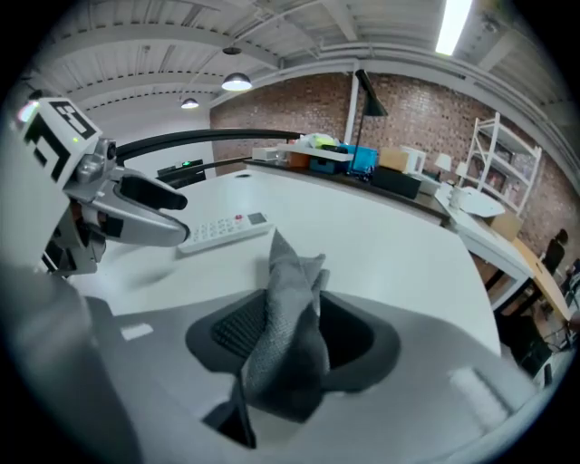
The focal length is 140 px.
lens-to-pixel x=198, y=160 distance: 4.77 m.
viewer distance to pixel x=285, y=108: 2.56 m.
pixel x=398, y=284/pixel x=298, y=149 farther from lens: Pixel x=298, y=149.
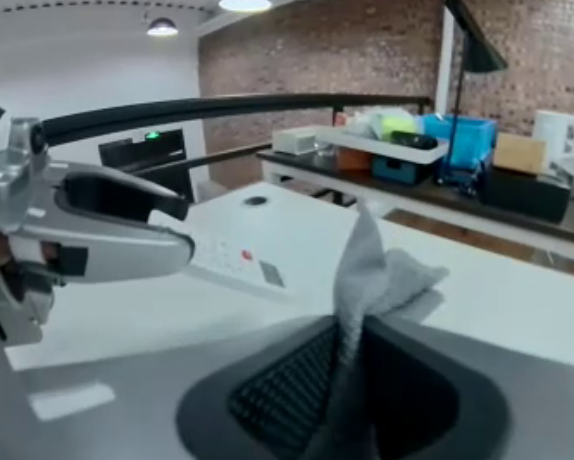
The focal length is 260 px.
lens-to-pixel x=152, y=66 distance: 4.84 m.
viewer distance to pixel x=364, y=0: 2.23 m.
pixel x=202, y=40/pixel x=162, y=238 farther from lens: Pixel x=202, y=40.
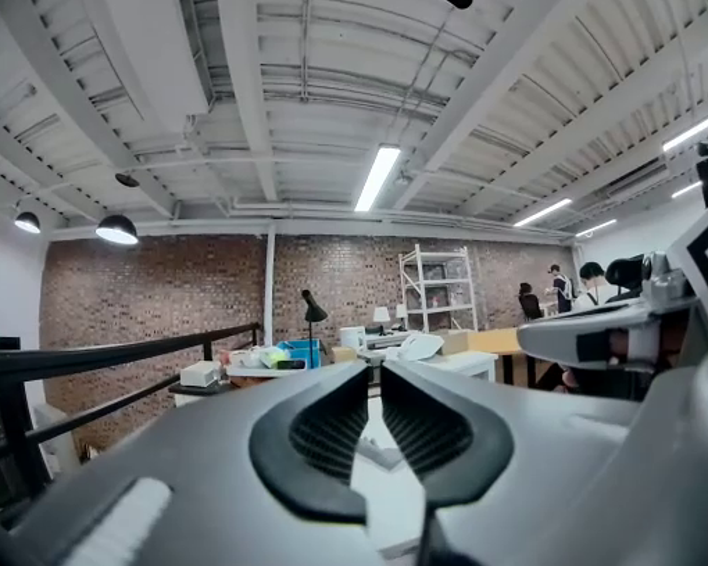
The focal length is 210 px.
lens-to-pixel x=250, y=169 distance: 2.36 m.
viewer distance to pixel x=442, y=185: 2.93 m.
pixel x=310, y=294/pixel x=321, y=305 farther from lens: Pixel x=321, y=305.
